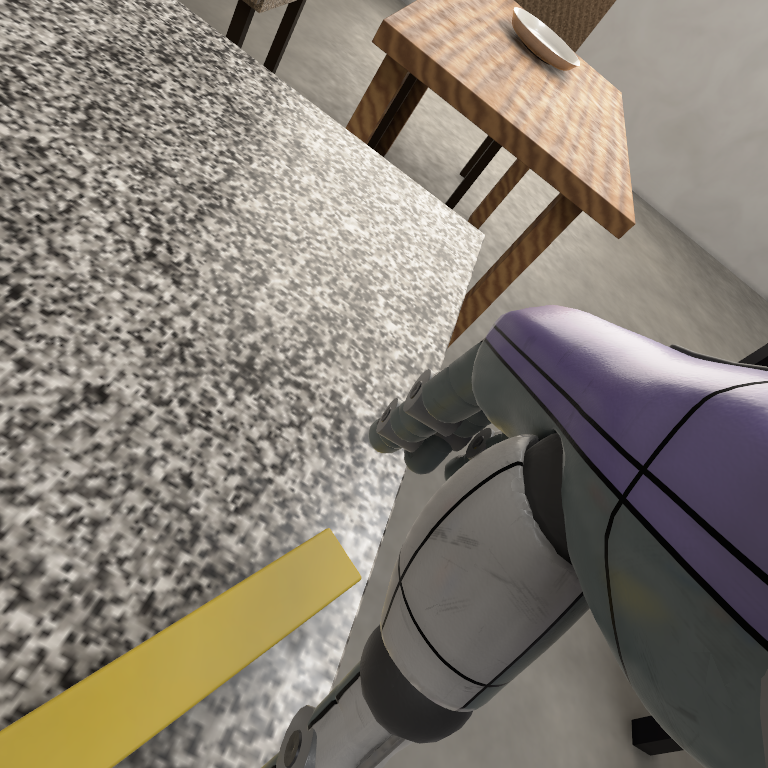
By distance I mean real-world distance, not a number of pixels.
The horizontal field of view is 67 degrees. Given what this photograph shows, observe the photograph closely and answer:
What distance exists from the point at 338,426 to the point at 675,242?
4428 mm

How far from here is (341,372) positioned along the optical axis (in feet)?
1.586

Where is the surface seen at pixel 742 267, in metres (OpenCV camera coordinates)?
(2.780, -0.903, 4.503)

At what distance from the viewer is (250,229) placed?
20.73 inches

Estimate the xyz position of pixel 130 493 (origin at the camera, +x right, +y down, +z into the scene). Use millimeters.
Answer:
(-146, 63, 336)

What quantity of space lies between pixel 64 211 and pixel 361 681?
43.4cm

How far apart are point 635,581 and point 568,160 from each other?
1413 millimetres

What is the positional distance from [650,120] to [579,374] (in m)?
4.737

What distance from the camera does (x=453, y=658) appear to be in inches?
3.63

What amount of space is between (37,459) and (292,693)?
0.191 meters

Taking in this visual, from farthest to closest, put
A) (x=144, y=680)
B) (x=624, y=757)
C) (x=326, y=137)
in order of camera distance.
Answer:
1. (x=624, y=757)
2. (x=326, y=137)
3. (x=144, y=680)

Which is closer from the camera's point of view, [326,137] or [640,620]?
[640,620]

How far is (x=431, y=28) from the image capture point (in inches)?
52.72

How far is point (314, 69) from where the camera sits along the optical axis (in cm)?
265.1

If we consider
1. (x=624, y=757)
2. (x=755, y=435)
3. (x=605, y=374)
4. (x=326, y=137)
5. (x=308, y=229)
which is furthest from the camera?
(x=624, y=757)

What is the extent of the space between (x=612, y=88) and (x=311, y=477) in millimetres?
2248

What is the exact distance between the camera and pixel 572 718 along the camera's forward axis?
1.371 metres

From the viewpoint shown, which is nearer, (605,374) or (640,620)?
(640,620)

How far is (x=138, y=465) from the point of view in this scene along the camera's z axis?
13.68 inches

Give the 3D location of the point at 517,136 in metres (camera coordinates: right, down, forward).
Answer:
(0.290, -0.538, 1.263)

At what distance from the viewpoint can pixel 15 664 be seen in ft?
0.868

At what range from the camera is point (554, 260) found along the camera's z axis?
2.852 metres

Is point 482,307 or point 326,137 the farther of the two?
point 482,307
